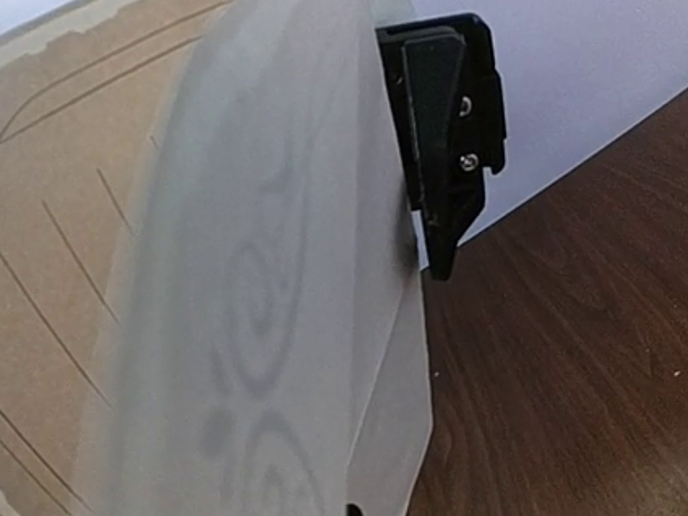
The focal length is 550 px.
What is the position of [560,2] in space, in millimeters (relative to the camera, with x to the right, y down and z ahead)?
(288, -331, 632)

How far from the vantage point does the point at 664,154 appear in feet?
1.854

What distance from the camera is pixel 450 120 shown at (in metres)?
0.150

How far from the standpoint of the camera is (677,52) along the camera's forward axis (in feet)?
2.181

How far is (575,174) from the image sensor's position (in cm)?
65.9

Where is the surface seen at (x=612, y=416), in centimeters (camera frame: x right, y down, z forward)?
(20.6, 12.2, 37.8)

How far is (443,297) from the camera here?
0.643 m

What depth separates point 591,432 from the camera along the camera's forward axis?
1.241 ft

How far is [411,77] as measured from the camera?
0.158 meters

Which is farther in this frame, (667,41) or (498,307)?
(667,41)

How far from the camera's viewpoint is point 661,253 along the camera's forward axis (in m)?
0.464

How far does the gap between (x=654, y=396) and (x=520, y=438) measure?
0.115m

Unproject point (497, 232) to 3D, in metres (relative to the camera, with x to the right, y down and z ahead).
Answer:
(0.193, -0.031, 0.676)

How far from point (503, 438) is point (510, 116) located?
438 millimetres

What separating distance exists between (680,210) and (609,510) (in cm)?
31.8

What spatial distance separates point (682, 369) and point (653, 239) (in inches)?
6.51

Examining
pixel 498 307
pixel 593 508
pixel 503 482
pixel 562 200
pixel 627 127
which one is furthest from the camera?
pixel 627 127

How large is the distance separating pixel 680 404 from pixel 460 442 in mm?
192

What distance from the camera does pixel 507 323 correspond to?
0.540 m

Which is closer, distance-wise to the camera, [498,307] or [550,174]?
[498,307]

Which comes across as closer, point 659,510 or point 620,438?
point 659,510

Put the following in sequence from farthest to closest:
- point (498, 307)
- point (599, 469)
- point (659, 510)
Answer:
1. point (498, 307)
2. point (599, 469)
3. point (659, 510)

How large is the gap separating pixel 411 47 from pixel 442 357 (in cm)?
44.0
